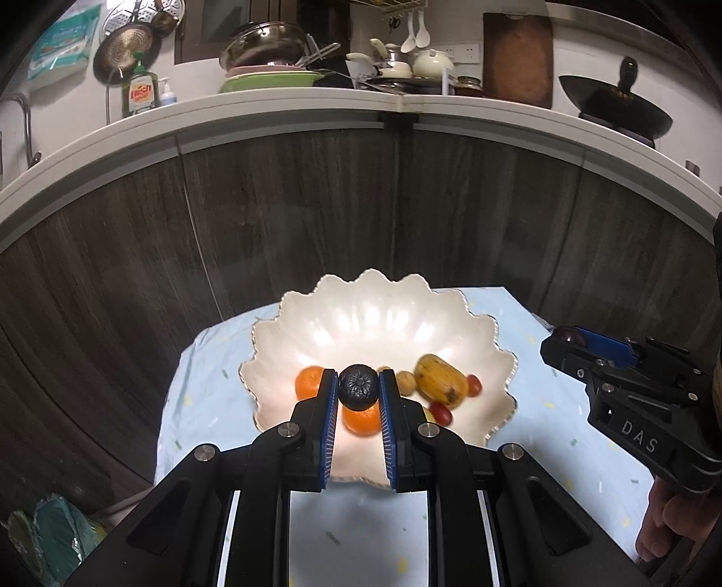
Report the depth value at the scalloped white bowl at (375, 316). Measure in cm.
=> Estimated at 37.9 cm.
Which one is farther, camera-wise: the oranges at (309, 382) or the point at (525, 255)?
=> The point at (525, 255) is more distant.
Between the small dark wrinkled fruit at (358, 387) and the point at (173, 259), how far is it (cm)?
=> It comes to 37.1 cm.
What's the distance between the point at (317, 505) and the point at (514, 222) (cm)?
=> It's about 50.8 cm.
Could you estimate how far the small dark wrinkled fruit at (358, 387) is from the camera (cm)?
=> 11.5 cm.
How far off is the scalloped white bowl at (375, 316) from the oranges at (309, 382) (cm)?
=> About 14.4 cm, straight-line.
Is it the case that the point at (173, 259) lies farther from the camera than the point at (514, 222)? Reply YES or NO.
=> NO.
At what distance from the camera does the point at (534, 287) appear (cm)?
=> The depth is 44.4 cm.
